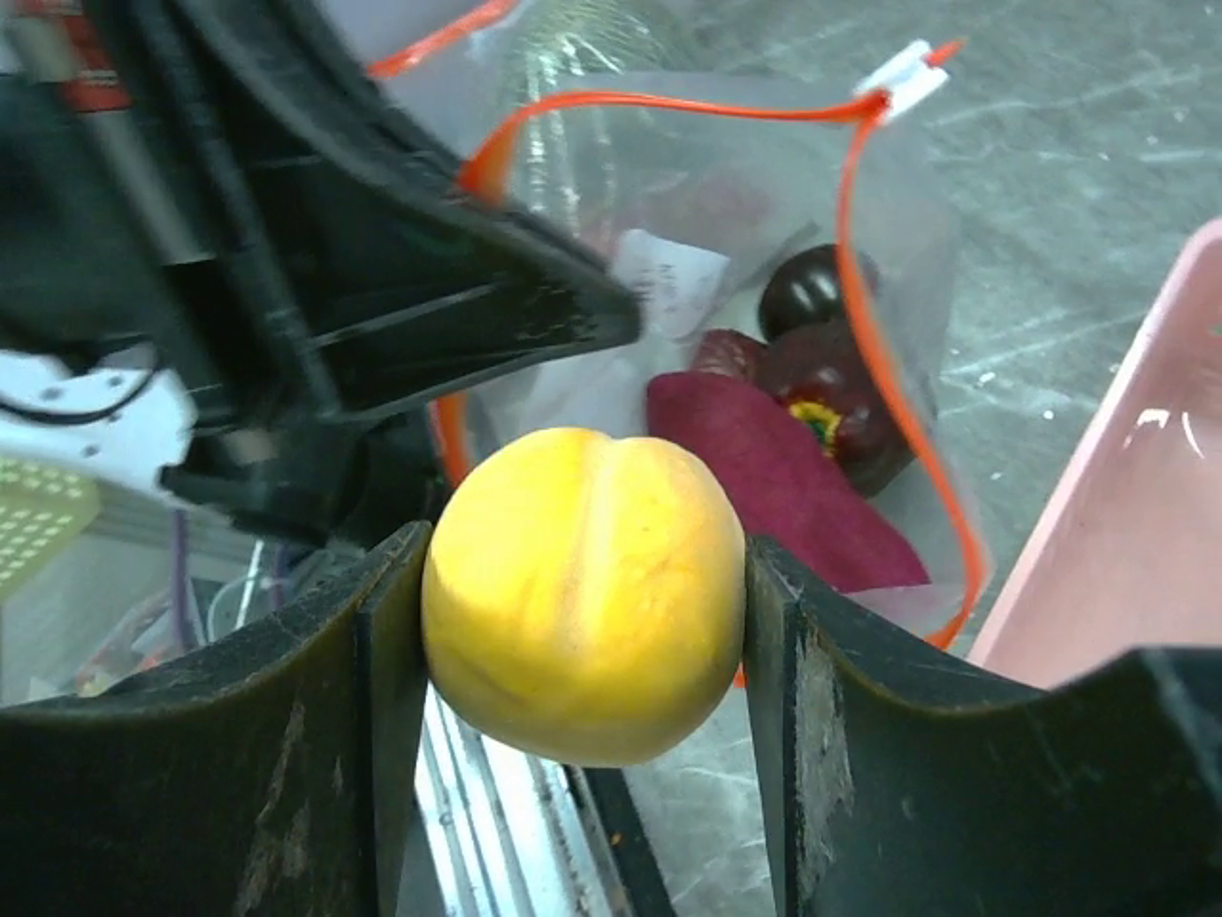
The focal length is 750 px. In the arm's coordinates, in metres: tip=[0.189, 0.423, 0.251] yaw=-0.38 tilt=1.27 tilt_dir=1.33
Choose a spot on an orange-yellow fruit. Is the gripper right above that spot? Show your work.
Orange-yellow fruit: at (583, 600)
Going straight down, the gripper lands at: (609, 537)
Error right in the image ~ 0.011 m, after correcting for the viewing angle (in raw pixels, the point is left of the landing spot)
Error up in the image ~ -0.018 m
Image right, in the arm's axes = (cos(yaw), sin(yaw)) = (cos(-0.38), sin(-0.38)) = (0.929, -0.371)
Image up, in the arm's axes = (-sin(yaw), cos(yaw)) = (0.371, 0.929)
Move = error right * image right + error up * image up = 0.011 * (0.929, -0.371) + (-0.018) * (0.371, 0.929) = (0.004, -0.021) m
New position = tip + move = (0.189, 0.423) + (0.004, -0.021) = (0.193, 0.402) m
Distance to move = sqrt(0.004**2 + (-0.021)**2) = 0.021 m
Lined up (within 0.02 m)? 0.021 >= 0.02, so no
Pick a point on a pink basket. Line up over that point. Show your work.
Pink basket: at (1117, 572)
Going straight down, the gripper lands at: (609, 537)
Error right in the image ~ 0.121 m
Error up in the image ~ 0.026 m, after correcting for the viewing angle (in raw pixels, the point is below the landing spot)
Image right, in the arm's axes = (cos(yaw), sin(yaw)) = (cos(-0.38), sin(-0.38)) = (0.929, -0.371)
Image up, in the arm's axes = (-sin(yaw), cos(yaw)) = (0.371, 0.929)
Move = error right * image right + error up * image up = 0.121 * (0.929, -0.371) + 0.026 * (0.371, 0.929) = (0.122, -0.021) m
New position = tip + move = (0.189, 0.423) + (0.122, -0.021) = (0.311, 0.402) m
Distance to move = sqrt(0.122**2 + (-0.021)**2) = 0.124 m
Lined up before the move (within 0.02 m)? 0.124 >= 0.02, so no
